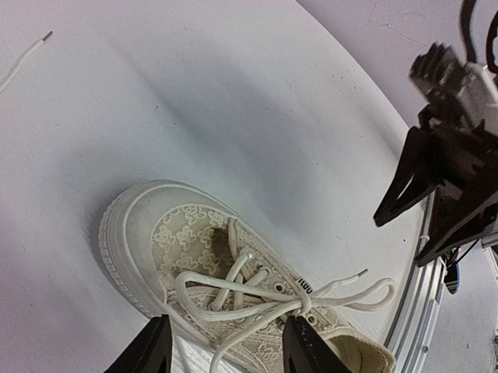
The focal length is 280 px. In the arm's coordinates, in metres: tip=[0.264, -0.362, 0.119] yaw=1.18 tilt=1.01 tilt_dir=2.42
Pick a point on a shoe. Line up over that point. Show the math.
Shoe: pixel (181, 253)
Going straight down, the gripper lands at: (177, 322)
Error right in the picture ≈ 0.002 m
Error up in the picture ≈ 0.045 m
Picture right, in the arm's axes = (cos(yaw), sin(yaw)) = (cos(1.18), sin(1.18)) = (0.381, 0.925)
Picture up, in the arm's axes = (-sin(yaw), cos(yaw)) = (-0.925, 0.381)
Move = error right × picture right + error up × picture up = 0.002 × (0.381, 0.925) + 0.045 × (-0.925, 0.381) = (-0.041, 0.019) m
Goal = tip + move = (0.264, -0.362) + (-0.041, 0.019) = (0.223, -0.343) m
Length of the move = √((-0.041)² + 0.019²) = 0.045 m
Lined up already (within 0.02 m)? 0.045 ≥ 0.02, so no
